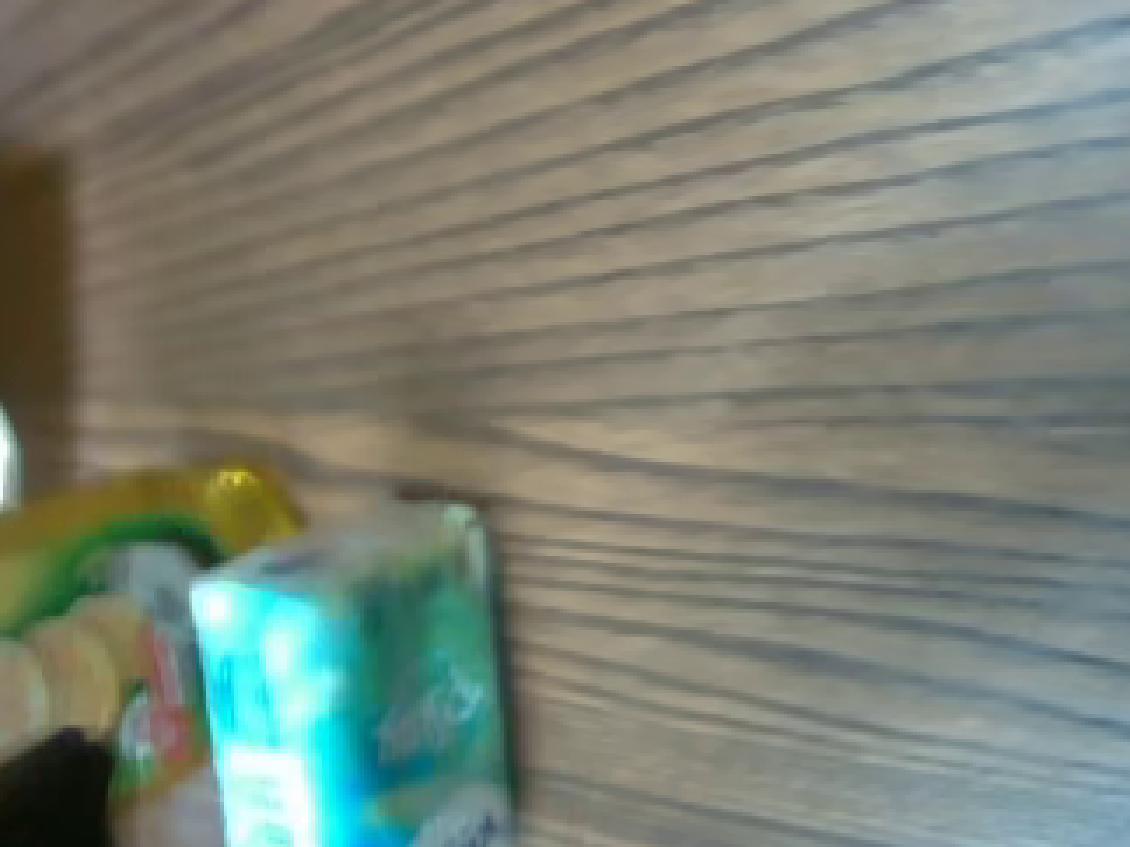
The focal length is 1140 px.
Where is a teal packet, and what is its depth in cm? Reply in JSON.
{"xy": [344, 621], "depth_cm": 18.6}
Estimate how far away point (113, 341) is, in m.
0.270
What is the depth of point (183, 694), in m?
0.219
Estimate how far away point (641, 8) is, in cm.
18.3
